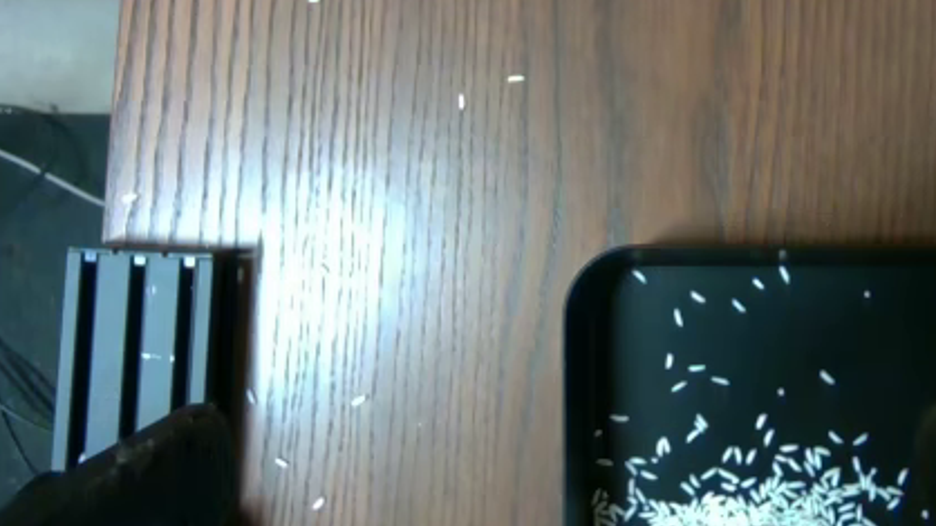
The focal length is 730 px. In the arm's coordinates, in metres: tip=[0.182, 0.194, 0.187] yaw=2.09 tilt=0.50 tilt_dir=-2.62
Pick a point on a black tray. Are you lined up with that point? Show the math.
Black tray: at (908, 318)
Where the gripper would land: (574, 299)
Gap right in the image ≈ 0.132 m
Gap up in the image ≈ -0.010 m
Image right, in the arm's axes = (cos(yaw), sin(yaw)) = (cos(2.09), sin(2.09)) = (-0.496, 0.868)
Image up, in the arm's axes = (-sin(yaw), cos(yaw)) = (-0.868, -0.496)
Move = gap right × image right + gap up × image up = 0.132 × (-0.496, 0.868) + (-0.010) × (-0.868, -0.496) = (-0.057, 0.120) m
Goal = tip + move = (0.182, 0.194) + (-0.057, 0.120) = (0.125, 0.314) m
Length of the move = √((-0.057)² + 0.120²) = 0.133 m
Lined up (within 0.02 m)? 0.133 ≥ 0.02, so no
